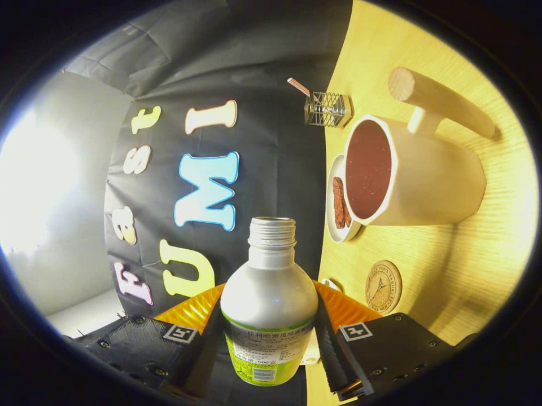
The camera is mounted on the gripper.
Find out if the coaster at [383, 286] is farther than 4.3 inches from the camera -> Yes.
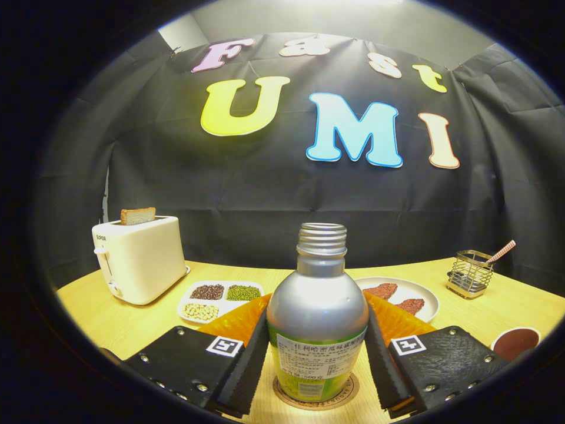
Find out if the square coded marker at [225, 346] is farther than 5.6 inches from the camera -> No.
